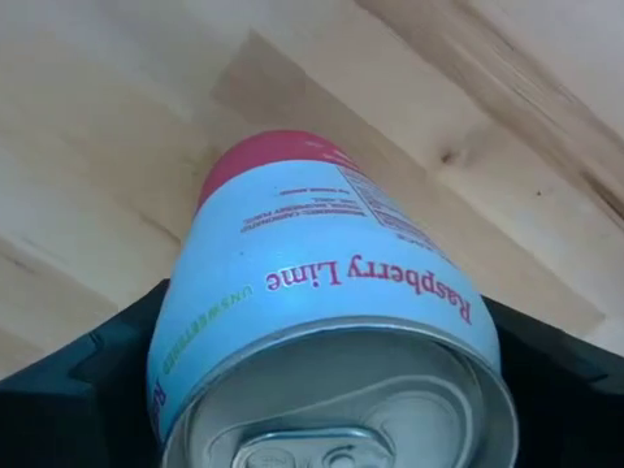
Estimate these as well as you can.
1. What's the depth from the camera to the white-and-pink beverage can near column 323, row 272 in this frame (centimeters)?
About 6.2cm.
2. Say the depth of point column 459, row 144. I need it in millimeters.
About 182mm.
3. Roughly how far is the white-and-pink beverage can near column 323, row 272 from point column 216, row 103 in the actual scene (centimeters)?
About 12.6cm.
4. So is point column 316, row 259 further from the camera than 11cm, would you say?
Nope.
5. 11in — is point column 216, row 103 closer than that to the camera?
Yep.
